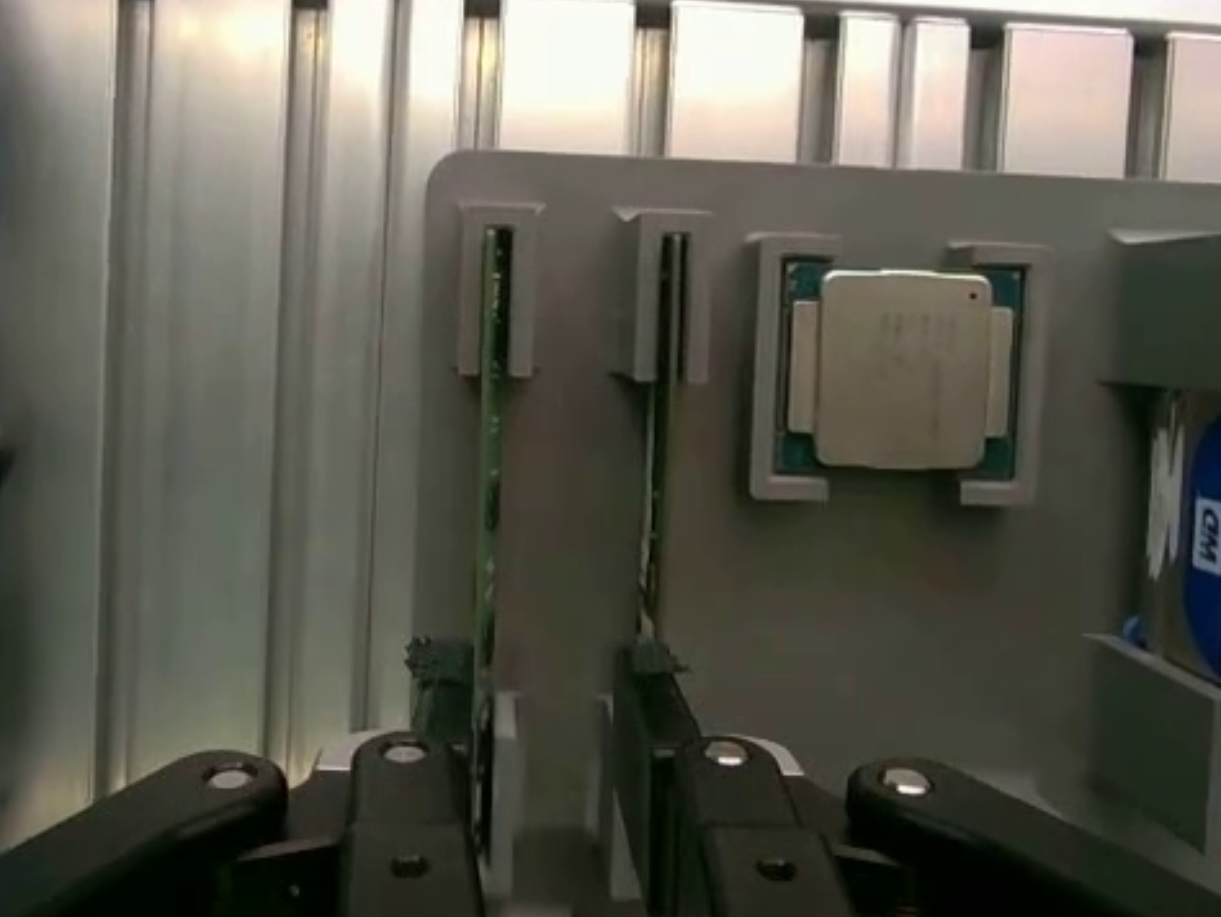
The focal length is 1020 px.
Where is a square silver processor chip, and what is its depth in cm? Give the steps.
Position in the image: (902, 390)
Edge pixels: (900, 467), (907, 271)
Size in pixels = √((907 - 900)² + (467 - 271)²) = 196 px
Actual size ≈ 4.3 cm
Depth = focal length × actual size / size in pixels = 1020 × 4.3 / 196 = 22.4 cm
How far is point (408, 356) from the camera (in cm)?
23.7
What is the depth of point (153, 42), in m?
0.234
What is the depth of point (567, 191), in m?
0.231
